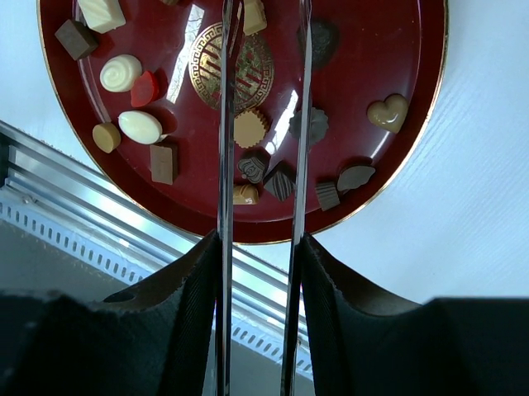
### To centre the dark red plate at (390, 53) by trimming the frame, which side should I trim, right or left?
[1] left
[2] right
[1]

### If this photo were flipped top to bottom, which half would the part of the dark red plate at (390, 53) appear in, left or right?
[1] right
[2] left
[1]

